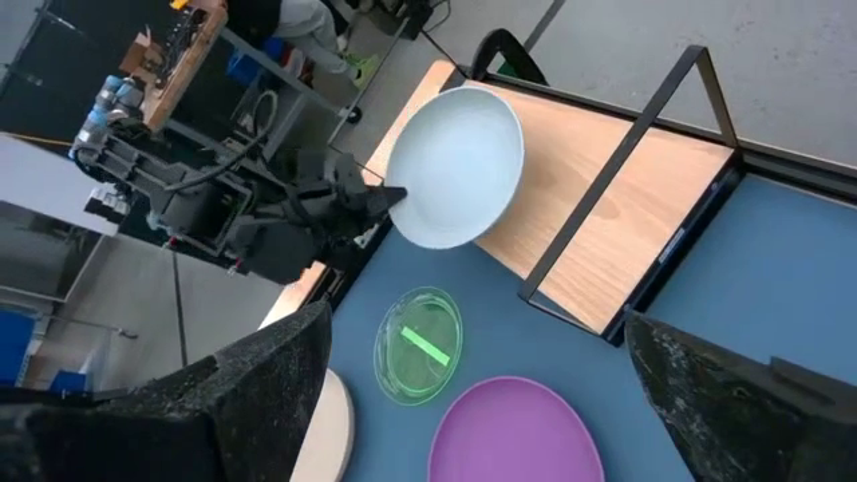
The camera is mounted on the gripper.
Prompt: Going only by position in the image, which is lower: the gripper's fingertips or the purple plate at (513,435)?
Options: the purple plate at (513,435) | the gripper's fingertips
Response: the purple plate at (513,435)

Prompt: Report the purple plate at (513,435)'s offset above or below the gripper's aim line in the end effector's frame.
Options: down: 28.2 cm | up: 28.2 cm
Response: down: 28.2 cm

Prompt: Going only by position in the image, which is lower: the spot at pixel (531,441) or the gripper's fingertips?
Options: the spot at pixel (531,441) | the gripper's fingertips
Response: the spot at pixel (531,441)

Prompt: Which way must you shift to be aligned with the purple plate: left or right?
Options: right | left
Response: right

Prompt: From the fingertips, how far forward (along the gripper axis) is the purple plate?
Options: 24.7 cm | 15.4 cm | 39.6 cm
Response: 24.7 cm

